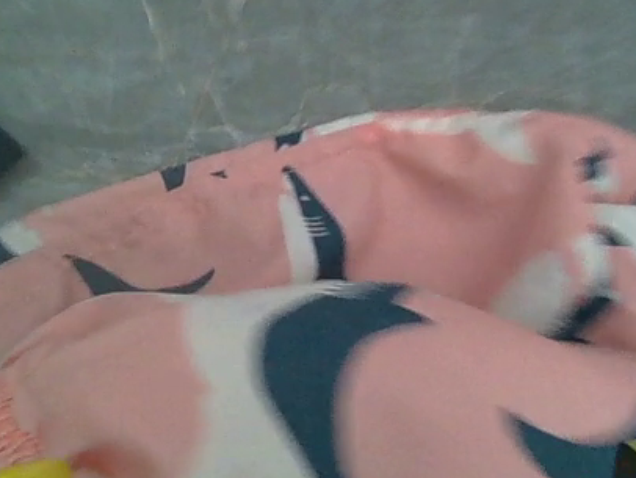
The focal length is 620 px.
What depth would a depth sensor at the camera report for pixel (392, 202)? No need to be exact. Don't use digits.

Twenty-six centimetres.

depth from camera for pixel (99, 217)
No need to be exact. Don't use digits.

Twenty-three centimetres.

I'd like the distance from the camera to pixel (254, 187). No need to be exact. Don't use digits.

Twenty-five centimetres.

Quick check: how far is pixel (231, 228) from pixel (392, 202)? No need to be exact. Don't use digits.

Seven centimetres.

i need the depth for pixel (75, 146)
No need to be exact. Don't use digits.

Twenty-three centimetres.

